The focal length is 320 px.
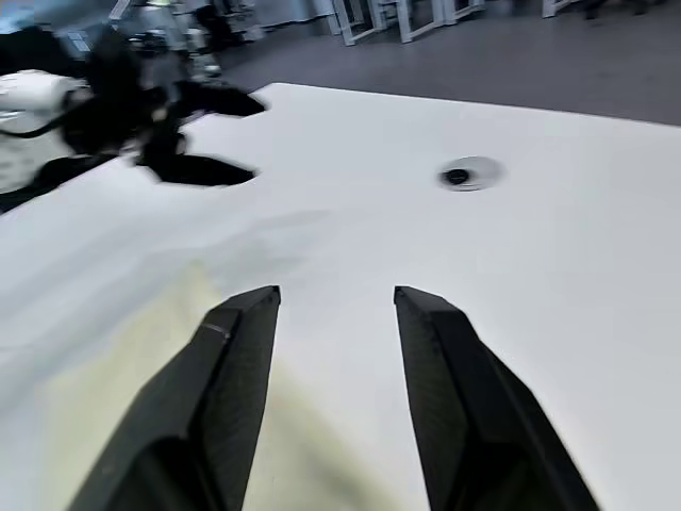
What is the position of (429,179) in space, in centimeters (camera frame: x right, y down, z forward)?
(8.8, -9.3, 31.8)

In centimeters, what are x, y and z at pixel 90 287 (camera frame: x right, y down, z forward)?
(-27.2, 1.6, 35.4)

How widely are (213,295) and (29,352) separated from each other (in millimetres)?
191

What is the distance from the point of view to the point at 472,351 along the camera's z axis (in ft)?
0.21

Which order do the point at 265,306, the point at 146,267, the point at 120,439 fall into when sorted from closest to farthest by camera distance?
1. the point at 120,439
2. the point at 265,306
3. the point at 146,267

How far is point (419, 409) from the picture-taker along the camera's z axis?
74 mm

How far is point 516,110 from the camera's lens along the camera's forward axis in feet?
1.20

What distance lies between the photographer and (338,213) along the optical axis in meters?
0.32

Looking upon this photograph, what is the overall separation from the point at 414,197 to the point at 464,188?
0.04 m

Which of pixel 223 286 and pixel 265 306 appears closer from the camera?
pixel 265 306

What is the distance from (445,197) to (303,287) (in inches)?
5.93

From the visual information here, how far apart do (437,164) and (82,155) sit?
1.026 ft

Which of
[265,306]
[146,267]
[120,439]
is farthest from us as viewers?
[146,267]

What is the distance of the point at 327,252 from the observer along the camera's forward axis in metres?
0.28

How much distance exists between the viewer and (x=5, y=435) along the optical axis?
0.23 m

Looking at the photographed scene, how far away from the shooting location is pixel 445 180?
30.9 centimetres

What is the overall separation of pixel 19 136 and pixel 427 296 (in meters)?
0.32

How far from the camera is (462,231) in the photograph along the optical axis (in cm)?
25.4

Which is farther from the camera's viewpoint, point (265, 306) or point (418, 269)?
point (418, 269)

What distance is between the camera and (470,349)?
0.06 metres

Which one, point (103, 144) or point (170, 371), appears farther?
point (103, 144)

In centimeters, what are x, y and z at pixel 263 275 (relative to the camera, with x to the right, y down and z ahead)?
(-6.8, 0.1, 28.6)

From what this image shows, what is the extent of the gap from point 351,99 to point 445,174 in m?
0.31
